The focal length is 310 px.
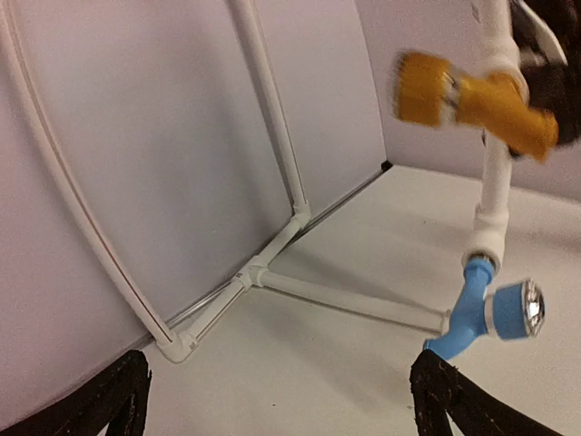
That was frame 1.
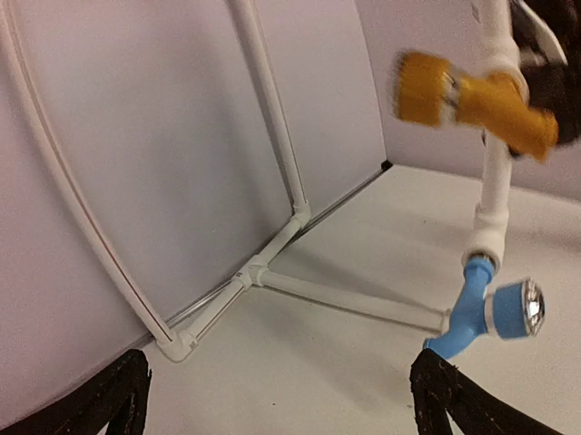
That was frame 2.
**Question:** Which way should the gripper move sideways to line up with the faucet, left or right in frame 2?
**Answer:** Right

